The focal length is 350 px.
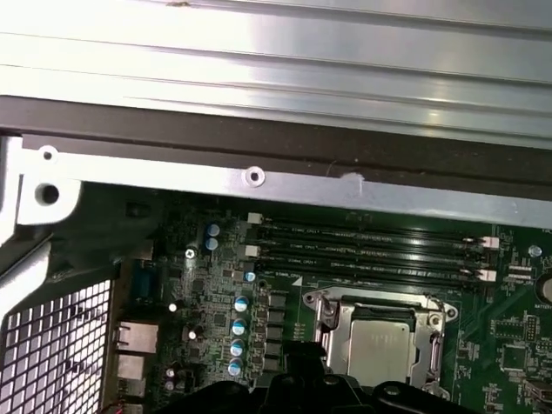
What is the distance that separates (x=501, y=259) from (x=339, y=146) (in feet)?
0.678

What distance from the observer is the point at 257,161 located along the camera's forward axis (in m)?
0.081

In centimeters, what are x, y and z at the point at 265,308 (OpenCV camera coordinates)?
(-0.7, 6.7, 22.7)

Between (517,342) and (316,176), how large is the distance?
0.758 feet

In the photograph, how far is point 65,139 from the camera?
0.082 m

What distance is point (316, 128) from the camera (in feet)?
0.265

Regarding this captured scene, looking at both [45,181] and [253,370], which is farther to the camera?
[253,370]

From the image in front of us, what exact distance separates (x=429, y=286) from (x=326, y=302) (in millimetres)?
69

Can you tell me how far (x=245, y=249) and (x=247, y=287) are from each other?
0.026 metres

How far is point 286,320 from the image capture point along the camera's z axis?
0.746 feet

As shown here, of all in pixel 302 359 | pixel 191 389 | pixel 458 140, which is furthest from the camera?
pixel 191 389

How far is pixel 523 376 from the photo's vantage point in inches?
8.88

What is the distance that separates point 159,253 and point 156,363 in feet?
0.238

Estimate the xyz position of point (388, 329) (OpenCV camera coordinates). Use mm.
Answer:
(72, 78, 219)

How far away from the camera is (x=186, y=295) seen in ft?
0.749

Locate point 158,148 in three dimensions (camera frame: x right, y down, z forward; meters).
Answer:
(-0.028, -0.014, 0.081)

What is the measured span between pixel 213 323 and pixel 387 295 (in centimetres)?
11.6

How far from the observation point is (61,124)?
0.082 metres

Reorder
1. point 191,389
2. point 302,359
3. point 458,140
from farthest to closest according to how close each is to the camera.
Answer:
point 191,389
point 302,359
point 458,140

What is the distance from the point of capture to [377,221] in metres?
0.228

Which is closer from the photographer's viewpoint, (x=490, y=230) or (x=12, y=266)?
(x=12, y=266)

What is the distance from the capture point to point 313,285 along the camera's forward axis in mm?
228
